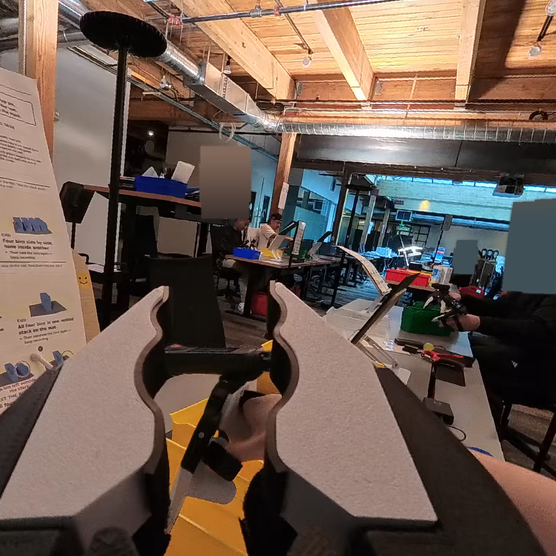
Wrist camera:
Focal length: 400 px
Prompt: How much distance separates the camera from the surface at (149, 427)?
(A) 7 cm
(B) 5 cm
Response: A

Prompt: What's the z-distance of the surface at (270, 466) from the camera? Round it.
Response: 7 cm

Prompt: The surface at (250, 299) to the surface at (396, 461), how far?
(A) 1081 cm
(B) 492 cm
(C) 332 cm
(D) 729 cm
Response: B

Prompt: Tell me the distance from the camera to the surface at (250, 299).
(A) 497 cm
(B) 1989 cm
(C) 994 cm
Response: A

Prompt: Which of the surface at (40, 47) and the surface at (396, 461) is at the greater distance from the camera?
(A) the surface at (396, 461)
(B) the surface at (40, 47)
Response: B

